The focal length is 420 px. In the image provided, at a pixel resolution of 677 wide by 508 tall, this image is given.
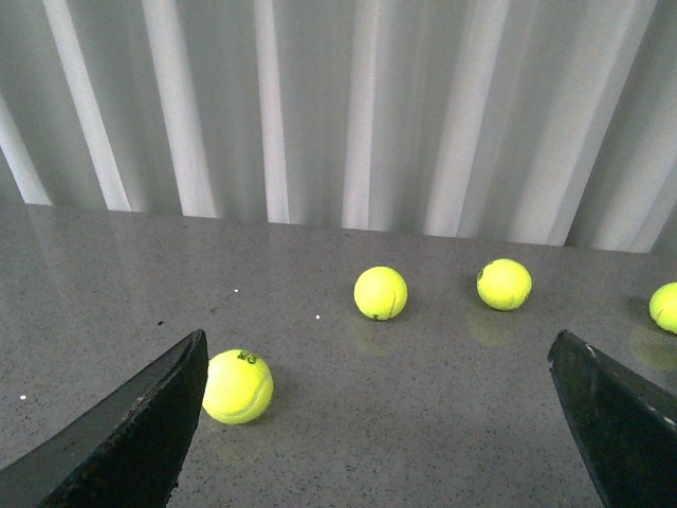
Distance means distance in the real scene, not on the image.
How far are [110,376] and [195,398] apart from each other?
0.41m

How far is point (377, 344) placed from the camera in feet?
1.64

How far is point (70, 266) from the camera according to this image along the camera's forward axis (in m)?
0.60

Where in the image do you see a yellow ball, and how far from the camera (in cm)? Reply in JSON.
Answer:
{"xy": [238, 386], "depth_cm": 36.2}

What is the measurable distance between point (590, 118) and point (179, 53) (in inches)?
23.70

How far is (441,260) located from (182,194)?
461 millimetres

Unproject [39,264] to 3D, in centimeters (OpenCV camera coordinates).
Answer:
(-42.9, 0.5, 60.1)

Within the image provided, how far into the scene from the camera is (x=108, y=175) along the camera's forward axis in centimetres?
71.9

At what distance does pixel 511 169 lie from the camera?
2.271ft

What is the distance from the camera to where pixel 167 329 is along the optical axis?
19.61 inches

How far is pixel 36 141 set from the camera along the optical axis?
70.7 centimetres

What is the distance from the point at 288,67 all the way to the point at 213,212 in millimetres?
286

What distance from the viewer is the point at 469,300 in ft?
1.93

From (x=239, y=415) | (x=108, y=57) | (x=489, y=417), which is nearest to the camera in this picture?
(x=239, y=415)

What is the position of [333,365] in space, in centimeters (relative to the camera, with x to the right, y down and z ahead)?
(-0.5, 11.6, 46.5)

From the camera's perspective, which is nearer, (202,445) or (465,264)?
(202,445)

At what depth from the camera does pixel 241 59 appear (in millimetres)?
627

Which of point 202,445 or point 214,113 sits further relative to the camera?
point 214,113
